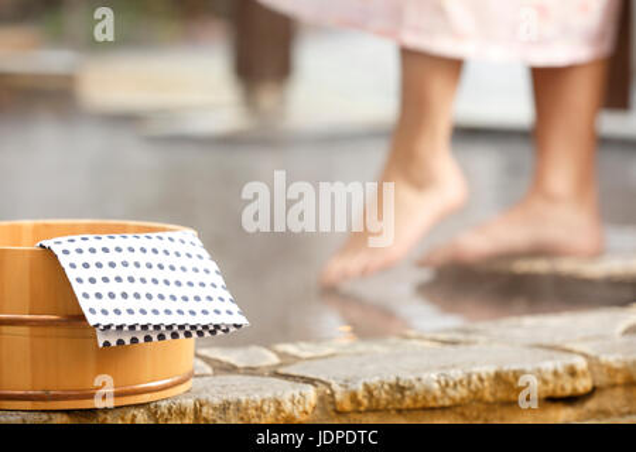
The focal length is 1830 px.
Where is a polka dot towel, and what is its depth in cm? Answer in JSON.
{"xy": [147, 287], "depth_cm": 172.6}
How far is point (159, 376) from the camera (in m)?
1.76
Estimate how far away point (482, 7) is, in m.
2.36
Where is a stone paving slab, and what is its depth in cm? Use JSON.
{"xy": [443, 377], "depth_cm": 184.5}
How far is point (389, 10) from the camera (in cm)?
234.0
